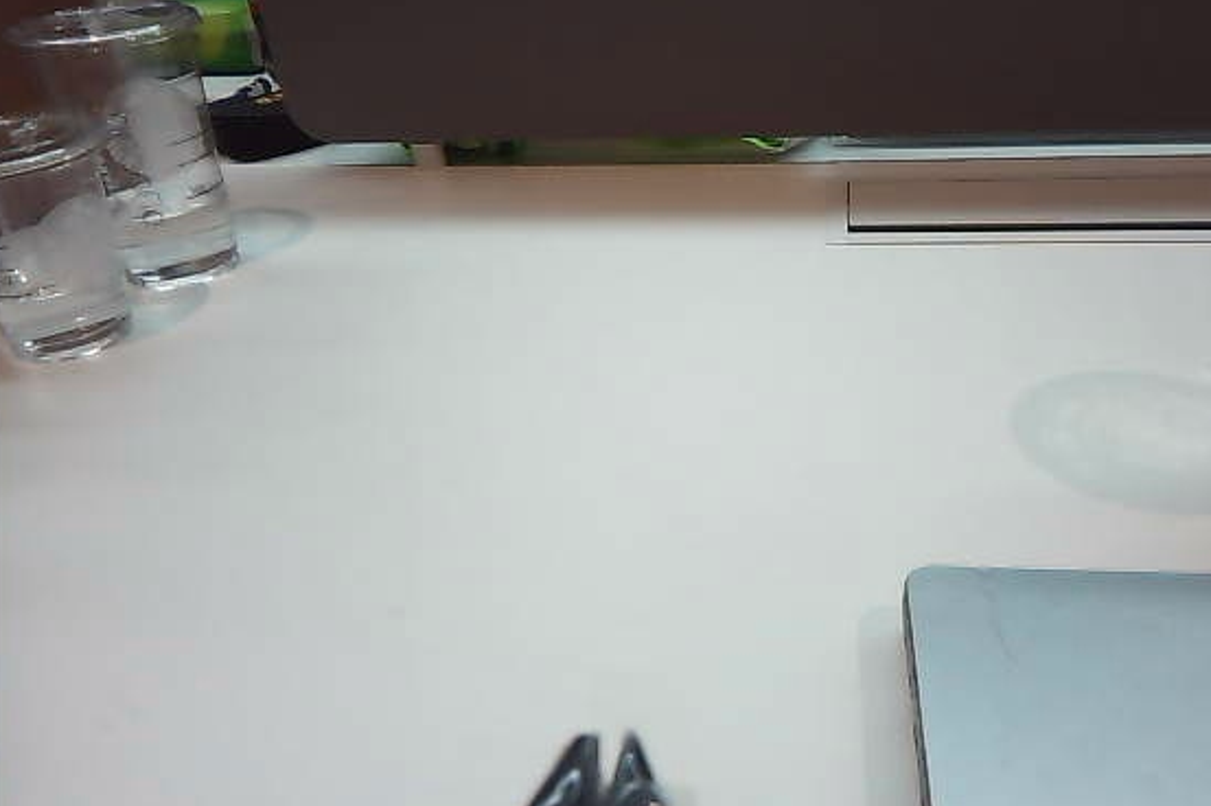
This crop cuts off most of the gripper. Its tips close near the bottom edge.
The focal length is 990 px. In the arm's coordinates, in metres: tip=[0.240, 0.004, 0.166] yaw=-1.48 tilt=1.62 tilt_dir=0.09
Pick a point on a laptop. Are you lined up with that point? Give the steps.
Laptop: pixel (1135, 737)
Spot straight below the gripper: below the image
Error right in the image ≈ 0.108 m
Error up in the image ≈ 0.115 m
Image right, in the arm's axes = (cos(yaw), sin(yaw)) = (cos(-1.48), sin(-1.48)) = (0.091, -0.996)
Image up, in the arm's axes = (-sin(yaw), cos(yaw)) = (0.996, 0.091)
Move = error right * image right + error up * image up = 0.108 * (0.091, -0.996) + 0.115 * (0.996, 0.091) = (0.124, -0.097) m
New position = tip + move = (0.240, 0.004) + (0.124, -0.097) = (0.364, -0.093) m
Distance to move = sqrt(0.124^2 + (-0.097)^2) = 0.157 m
Lined up (within 0.02 m)? 0.157 >= 0.02, so no
